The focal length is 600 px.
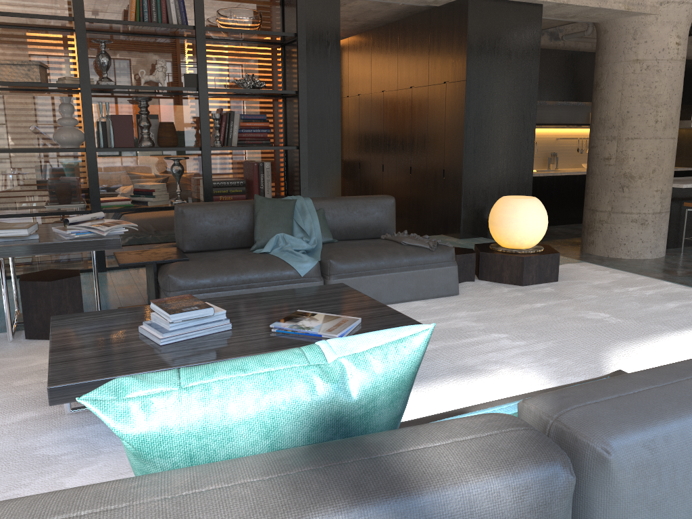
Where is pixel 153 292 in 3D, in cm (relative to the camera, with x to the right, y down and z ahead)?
(-121, 21, 377)

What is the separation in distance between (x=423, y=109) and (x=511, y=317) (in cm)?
403

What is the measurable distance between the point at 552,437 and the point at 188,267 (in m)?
2.90

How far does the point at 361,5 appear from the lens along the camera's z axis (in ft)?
24.0

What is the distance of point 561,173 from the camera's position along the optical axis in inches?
420

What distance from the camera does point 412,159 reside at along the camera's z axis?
296 inches

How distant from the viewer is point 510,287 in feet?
14.9

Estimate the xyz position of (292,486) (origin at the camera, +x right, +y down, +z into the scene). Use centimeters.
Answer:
(-7, 30, 78)

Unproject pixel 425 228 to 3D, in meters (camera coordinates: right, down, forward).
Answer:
(0.98, -0.39, 7.38)

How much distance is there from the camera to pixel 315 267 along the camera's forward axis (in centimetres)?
383

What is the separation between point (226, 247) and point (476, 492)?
11.5 ft

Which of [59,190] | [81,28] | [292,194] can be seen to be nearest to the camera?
[81,28]

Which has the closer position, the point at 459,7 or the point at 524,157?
the point at 459,7

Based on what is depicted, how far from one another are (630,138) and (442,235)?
2858 millimetres

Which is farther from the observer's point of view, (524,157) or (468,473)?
(524,157)

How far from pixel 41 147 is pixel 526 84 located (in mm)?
5033

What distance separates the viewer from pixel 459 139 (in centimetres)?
659

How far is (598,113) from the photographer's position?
7917mm

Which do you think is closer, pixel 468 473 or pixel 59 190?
pixel 468 473

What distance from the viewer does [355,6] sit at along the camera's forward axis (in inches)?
291

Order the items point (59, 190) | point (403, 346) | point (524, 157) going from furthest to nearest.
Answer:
point (524, 157)
point (59, 190)
point (403, 346)

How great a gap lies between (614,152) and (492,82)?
2.30 m

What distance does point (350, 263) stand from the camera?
3.92 m
